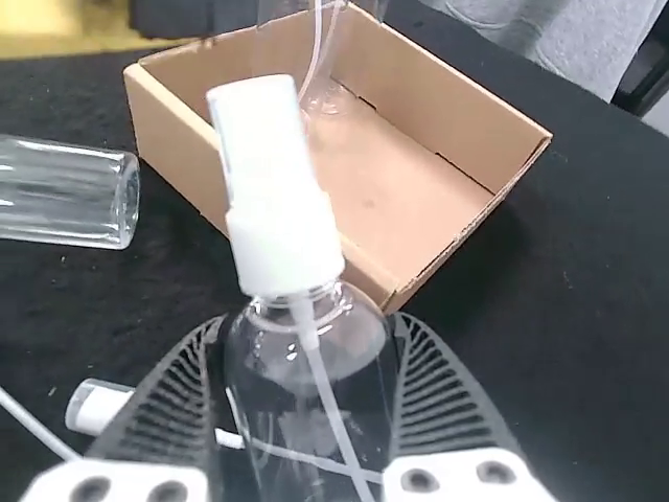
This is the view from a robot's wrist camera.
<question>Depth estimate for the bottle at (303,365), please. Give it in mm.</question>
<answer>Roughly 97 mm.</answer>
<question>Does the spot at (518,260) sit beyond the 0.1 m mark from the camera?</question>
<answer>Yes.</answer>
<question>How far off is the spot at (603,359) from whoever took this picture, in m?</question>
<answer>That's 0.236 m.</answer>
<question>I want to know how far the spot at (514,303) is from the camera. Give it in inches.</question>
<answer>9.6 in from the camera.</answer>
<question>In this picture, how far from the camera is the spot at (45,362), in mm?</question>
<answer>It's roughly 181 mm from the lens.</answer>
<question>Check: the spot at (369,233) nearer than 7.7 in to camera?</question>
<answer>No.</answer>
